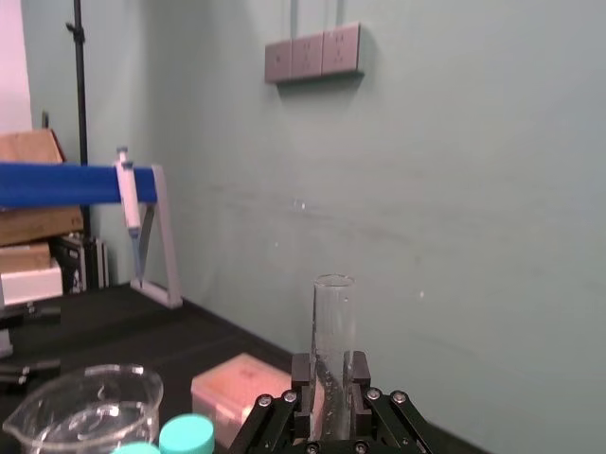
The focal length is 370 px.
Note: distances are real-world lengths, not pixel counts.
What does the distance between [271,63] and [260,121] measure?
149mm

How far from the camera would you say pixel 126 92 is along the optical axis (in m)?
1.437

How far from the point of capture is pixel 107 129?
1.575 metres

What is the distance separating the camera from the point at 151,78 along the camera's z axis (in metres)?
1.308

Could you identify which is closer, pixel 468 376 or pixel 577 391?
pixel 577 391

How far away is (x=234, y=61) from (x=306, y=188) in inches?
16.99

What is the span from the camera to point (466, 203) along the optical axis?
0.666 metres

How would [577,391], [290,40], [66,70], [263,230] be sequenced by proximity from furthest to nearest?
[66,70], [263,230], [290,40], [577,391]

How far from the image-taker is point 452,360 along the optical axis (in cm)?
71.5

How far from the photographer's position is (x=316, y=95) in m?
0.853

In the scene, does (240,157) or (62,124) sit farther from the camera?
(62,124)

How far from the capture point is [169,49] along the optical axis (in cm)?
121.4

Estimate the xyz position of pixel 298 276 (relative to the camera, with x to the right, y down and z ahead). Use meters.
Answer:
(-0.020, 0.111, 0.954)

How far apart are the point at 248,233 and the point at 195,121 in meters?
0.411

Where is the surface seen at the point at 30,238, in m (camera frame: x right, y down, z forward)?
(-1.216, 0.025, 1.627)

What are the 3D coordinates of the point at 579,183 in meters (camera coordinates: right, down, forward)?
(0.411, -0.076, 0.558)

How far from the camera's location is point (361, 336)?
849mm

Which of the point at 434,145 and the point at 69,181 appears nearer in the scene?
the point at 69,181

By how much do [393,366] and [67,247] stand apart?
1519 millimetres

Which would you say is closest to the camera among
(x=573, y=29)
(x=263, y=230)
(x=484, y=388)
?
(x=573, y=29)

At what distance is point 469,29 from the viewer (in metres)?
0.632

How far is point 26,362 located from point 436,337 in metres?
0.687

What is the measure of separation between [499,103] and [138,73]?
1.257m
